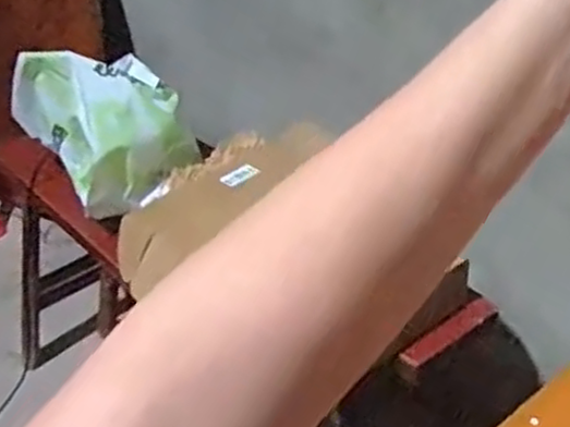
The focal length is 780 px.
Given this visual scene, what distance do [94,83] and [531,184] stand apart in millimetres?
736

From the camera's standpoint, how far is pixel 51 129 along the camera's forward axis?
1.36 meters

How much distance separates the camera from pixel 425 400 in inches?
47.56

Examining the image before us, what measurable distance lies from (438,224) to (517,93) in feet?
0.19

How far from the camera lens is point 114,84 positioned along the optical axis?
130.8 cm

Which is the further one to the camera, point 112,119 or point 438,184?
point 112,119

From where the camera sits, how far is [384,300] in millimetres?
272

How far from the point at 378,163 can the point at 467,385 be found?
1.03 m

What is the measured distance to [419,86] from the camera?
0.29 metres

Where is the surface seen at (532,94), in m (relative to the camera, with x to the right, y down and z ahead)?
(0.092, -0.044, 0.288)

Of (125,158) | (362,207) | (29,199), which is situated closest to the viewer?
(362,207)

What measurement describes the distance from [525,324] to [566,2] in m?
1.10

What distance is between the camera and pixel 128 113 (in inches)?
49.28

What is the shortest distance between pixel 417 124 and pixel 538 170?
1032mm

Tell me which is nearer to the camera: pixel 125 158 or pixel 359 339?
pixel 359 339

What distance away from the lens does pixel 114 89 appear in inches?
51.28

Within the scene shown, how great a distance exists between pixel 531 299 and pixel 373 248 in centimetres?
111.7

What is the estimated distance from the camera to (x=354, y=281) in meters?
0.26

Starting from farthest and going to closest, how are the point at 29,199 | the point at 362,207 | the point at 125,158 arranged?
1. the point at 29,199
2. the point at 125,158
3. the point at 362,207

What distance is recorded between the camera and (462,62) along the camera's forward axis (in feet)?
0.95

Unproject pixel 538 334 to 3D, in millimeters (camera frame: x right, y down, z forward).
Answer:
(428, 205, 1309)

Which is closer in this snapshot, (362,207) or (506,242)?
(362,207)

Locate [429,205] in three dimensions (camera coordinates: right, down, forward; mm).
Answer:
(51, -3, 274)
